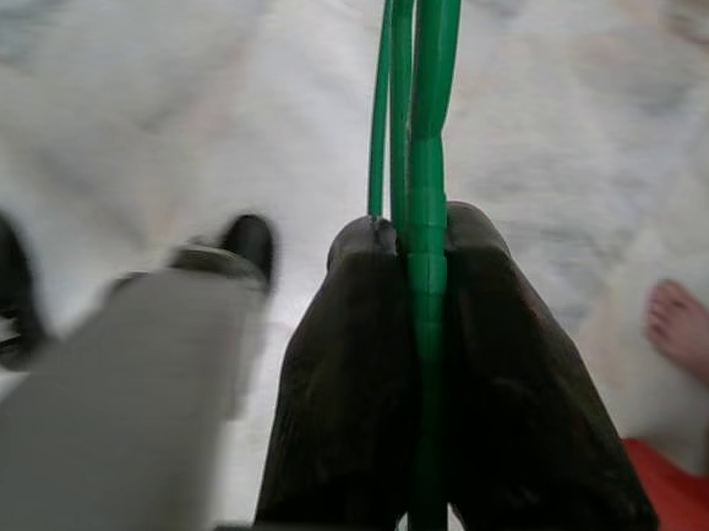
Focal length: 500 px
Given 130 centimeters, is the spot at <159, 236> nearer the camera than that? yes
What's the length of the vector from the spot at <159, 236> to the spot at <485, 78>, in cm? 44.9 centimeters
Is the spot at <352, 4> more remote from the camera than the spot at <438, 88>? yes
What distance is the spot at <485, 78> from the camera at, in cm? 61.9 centimeters
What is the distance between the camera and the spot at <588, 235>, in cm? 70.5 centimeters
